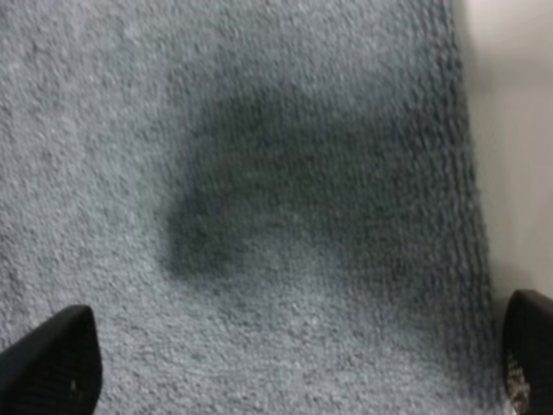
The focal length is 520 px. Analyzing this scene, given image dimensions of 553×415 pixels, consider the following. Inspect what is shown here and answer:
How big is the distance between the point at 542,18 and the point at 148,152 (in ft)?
0.245

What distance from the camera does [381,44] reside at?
0.291 ft

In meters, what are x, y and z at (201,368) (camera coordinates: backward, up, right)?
(-0.112, -0.035, -0.016)

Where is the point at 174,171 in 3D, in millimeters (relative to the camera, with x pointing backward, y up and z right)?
(-107, 7, -21)

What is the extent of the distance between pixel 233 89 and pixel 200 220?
0.027 metres

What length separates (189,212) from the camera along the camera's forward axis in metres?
0.107

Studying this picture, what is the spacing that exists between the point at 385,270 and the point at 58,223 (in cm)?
7.4

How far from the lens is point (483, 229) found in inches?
3.45

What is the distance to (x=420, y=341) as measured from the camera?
9.4cm

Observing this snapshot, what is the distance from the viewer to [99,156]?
11.3cm

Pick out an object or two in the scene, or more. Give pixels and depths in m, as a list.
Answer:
- terry cloth (260, 173): 0.100 m

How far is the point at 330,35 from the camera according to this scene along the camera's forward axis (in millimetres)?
92

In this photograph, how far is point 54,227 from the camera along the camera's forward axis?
4.72 inches

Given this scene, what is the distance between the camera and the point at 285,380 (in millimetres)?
105

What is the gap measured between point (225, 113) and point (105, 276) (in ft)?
0.152
